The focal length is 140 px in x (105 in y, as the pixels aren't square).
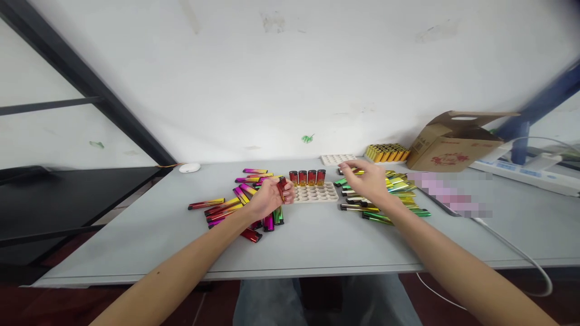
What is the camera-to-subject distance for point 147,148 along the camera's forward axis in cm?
47.4

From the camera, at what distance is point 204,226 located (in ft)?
1.009

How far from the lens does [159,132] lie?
1.538ft

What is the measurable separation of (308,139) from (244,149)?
23.0 centimetres

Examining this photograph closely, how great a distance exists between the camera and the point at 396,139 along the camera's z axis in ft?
1.629

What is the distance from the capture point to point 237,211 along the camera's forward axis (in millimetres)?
255

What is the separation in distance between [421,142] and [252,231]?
0.549m

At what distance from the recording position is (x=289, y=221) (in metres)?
0.310

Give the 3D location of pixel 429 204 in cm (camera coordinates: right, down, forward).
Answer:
(30.9, 12.2, 32.6)

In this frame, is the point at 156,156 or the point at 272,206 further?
the point at 156,156

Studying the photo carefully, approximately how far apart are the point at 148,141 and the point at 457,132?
945mm

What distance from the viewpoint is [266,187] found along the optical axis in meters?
0.266

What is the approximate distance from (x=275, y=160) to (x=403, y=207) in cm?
39.7

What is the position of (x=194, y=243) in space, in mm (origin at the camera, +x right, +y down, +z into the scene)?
(-153, 164, 224)

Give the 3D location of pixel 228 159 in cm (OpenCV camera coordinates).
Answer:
(-23.5, -1.9, 52.6)

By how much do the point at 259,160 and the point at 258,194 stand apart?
11.15 inches

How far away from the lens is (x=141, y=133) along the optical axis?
0.450 m

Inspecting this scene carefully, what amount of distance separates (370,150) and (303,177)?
0.290 m

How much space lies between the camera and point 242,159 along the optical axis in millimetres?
523
